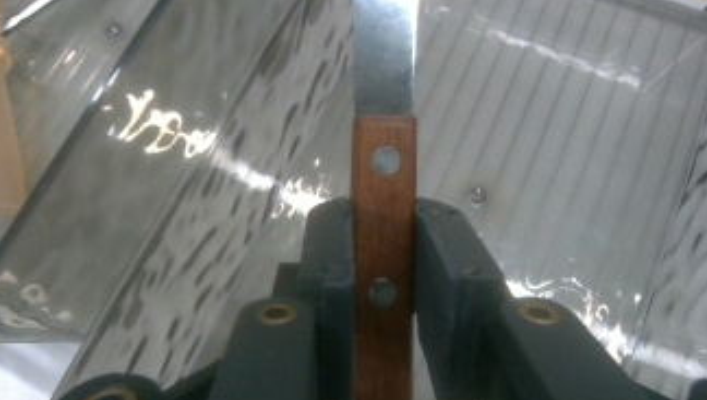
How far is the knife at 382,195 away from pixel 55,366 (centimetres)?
17.4 centimeters
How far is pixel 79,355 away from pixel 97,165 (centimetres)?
5.8 centimeters
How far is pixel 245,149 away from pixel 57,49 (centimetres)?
14.4 centimeters
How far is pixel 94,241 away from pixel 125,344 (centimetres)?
4.5 centimeters
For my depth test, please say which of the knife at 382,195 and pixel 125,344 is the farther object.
Pixel 125,344
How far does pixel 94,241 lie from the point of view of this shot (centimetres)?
15.5 centimeters
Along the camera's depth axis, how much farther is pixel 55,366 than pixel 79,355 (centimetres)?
7.2 centimeters
